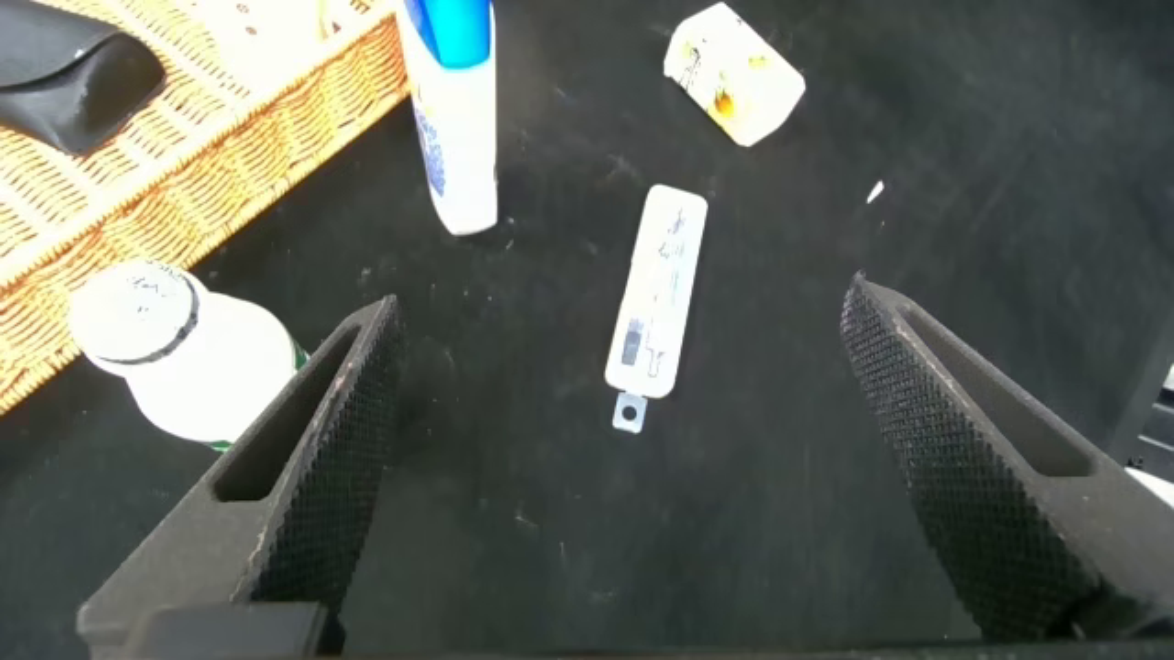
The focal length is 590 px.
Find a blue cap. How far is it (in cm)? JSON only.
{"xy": [463, 52], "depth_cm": 21.5}
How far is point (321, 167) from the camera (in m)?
0.343
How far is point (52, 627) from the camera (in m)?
0.246
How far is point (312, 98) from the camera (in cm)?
31.1
